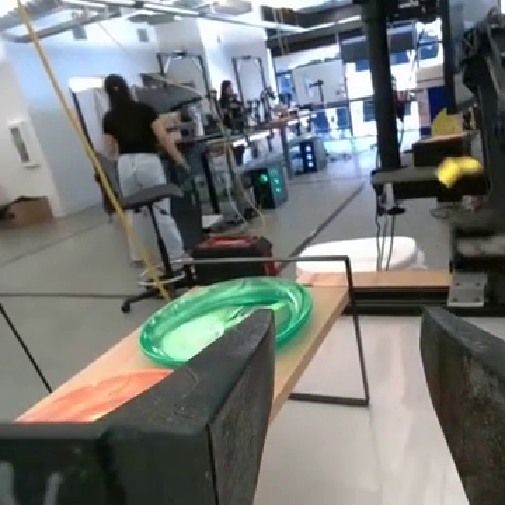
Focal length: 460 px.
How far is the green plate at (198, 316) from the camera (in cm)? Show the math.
True span ≈ 15.6 cm
Opposite edges: (140, 335), (312, 303)
Apparent span = √((312 - 140)² + (335 - 303)²) = 175 px
Depth = focal length × true span / apparent span = 460 × 15.6 / 175 = 41.0 cm
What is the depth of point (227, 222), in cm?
398.4
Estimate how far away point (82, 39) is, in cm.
480.5
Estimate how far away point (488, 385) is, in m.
0.072
